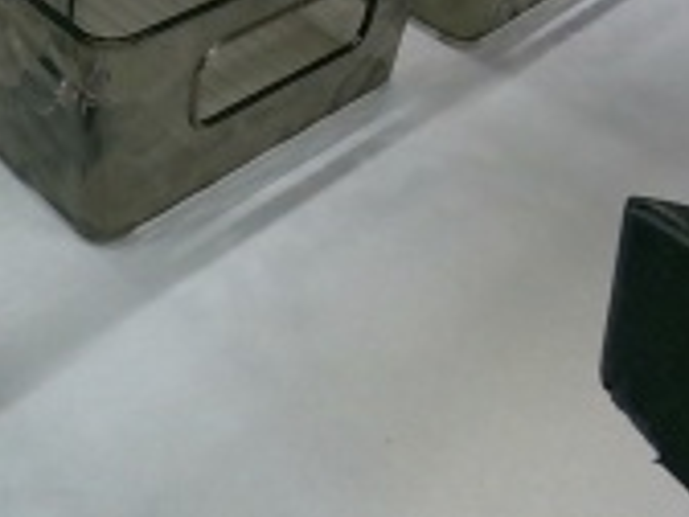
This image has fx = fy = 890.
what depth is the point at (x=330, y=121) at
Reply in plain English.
Seen from the camera, the point at (x=330, y=121) lies at a depth of 33.1 centimeters.
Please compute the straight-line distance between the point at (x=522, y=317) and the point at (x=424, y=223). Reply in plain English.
The point at (x=522, y=317) and the point at (x=424, y=223) are 4.5 centimeters apart.
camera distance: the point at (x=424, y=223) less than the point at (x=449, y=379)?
no
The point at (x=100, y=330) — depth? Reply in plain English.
The point at (x=100, y=330) appears at a camera distance of 24.8 centimeters.
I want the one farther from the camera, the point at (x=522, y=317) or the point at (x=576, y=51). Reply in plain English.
Between the point at (x=576, y=51) and the point at (x=522, y=317), the one that lies farther from the camera is the point at (x=576, y=51).
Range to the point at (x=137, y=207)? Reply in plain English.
The point at (x=137, y=207) is at a depth of 26.8 centimeters.
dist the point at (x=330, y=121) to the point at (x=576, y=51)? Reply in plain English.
The point at (x=576, y=51) lies at a distance from the point at (x=330, y=121) of about 12.7 centimeters.
